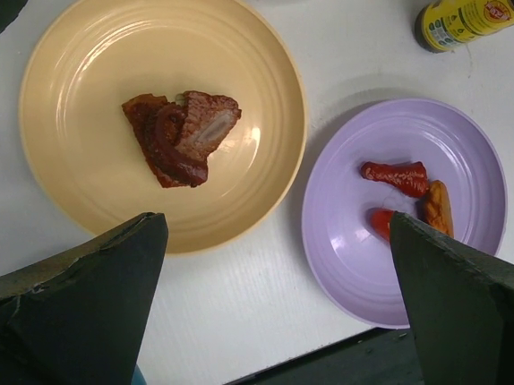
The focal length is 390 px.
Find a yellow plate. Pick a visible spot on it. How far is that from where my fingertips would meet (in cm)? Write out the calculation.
Where the fingertips would meet: pixel (276, 222), depth: about 14.9 cm
Yellow plate: pixel (159, 36), depth: about 29.0 cm
Ahead = object depth - fingertip depth = 29.0 - 14.9 = 14.1 cm
Right of the fingertips: about -8.9 cm
Down from the fingertips: about -12.2 cm
Distance = sqrt(ahead^2 + right^2 + down^2) = sqrt(14.1^2 + (-8.9)^2 + (-12.2)^2) = 20.7 cm
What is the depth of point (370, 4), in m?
0.335
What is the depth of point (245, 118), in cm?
31.2
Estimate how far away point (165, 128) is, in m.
0.276
